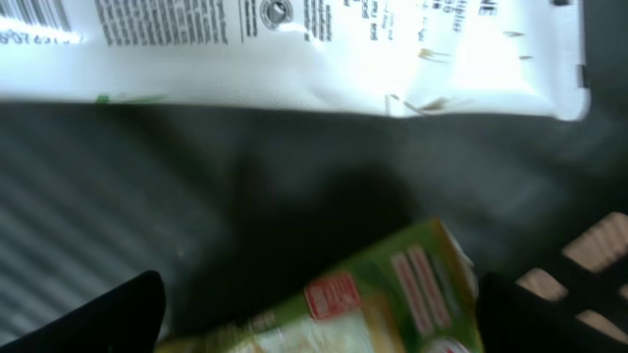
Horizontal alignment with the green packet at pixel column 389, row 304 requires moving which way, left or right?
Right

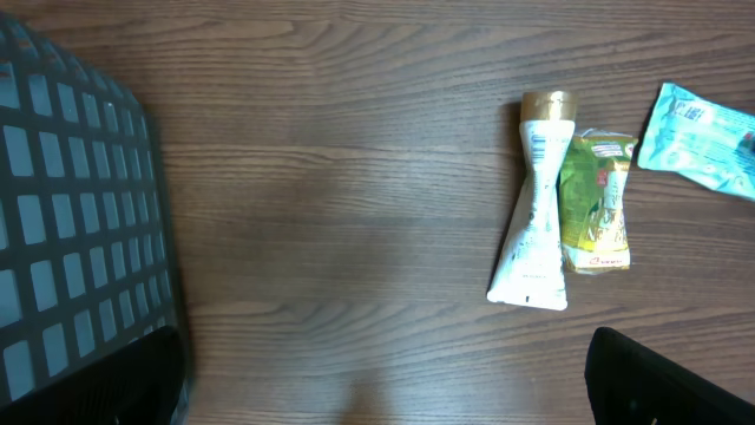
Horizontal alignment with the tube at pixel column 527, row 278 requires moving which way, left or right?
Right

